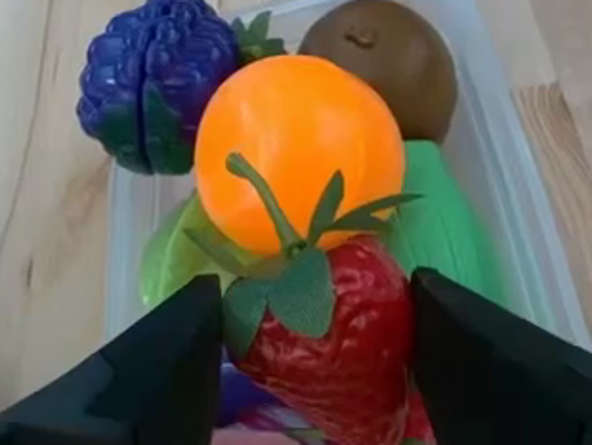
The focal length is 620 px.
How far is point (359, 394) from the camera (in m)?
0.094
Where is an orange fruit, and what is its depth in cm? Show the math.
Location: (296, 115)
Edge pixels: (197, 191), (382, 99)
Span in pixels = sqrt((382 - 197)**2 + (191 - 99)**2) = 207 px
Real span ~ 5.1 cm
Distance from the camera = focal length * real span / span in pixels = 620 * 5.1 / 207 = 15.3 cm
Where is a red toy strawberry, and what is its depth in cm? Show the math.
Location: (317, 310)
Edge pixels: (226, 299), (412, 316)
Span in pixels = sqrt((412 - 226)**2 + (316 - 299)**2) = 187 px
Real span ~ 2.9 cm
Distance from the camera = focal length * real span / span in pixels = 620 * 2.9 / 187 = 9.6 cm
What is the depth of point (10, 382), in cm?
24.0
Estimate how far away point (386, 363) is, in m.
0.094
